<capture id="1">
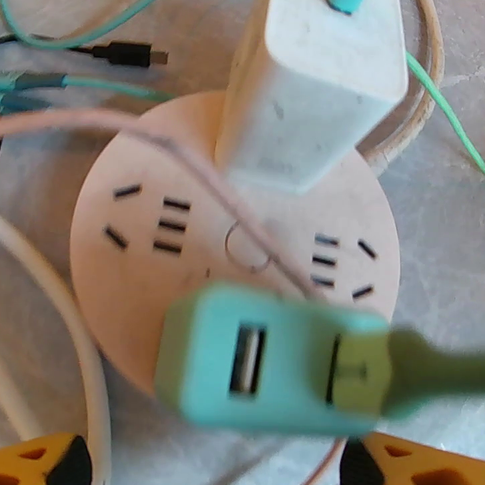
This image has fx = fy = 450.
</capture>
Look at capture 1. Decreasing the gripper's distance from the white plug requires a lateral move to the right.
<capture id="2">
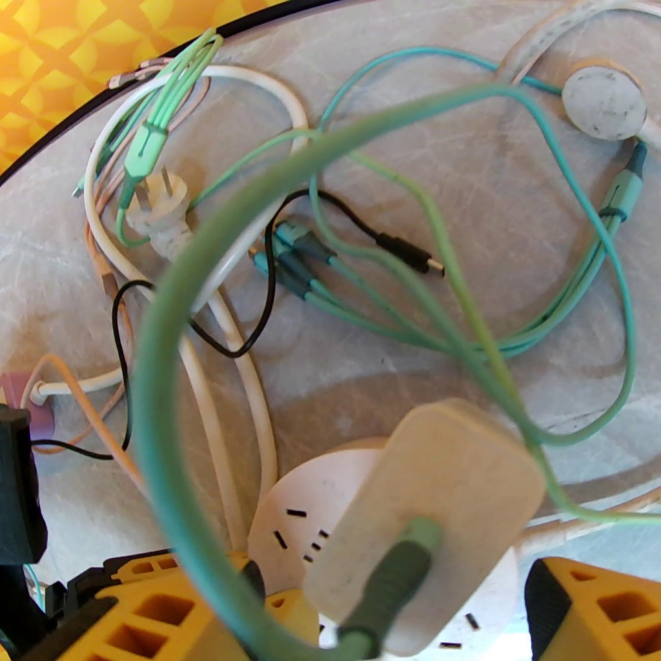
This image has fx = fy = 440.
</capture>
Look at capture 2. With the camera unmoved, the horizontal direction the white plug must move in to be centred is right.
